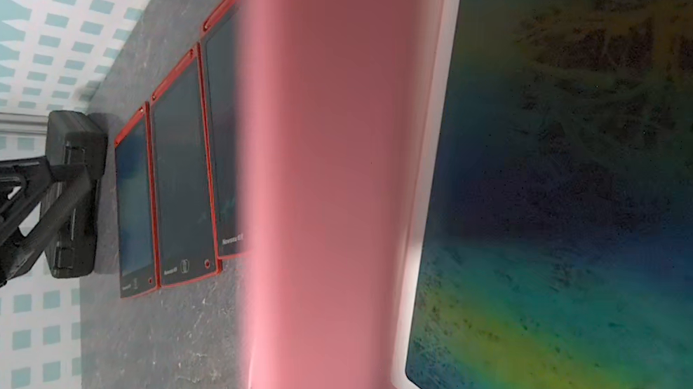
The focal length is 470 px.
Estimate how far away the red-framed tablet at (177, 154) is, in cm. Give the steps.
Physical span ≈ 22.3 cm
Edge pixels: (170, 72), (190, 281)
Span in the image = √((190 − 170)² + (281 − 72)²) = 210 px
Distance = focal length × physical span / span in the image = 470 × 22.3 / 210 = 49.9 cm
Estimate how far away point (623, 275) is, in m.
0.173
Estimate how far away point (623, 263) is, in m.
0.173
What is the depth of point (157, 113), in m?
0.581
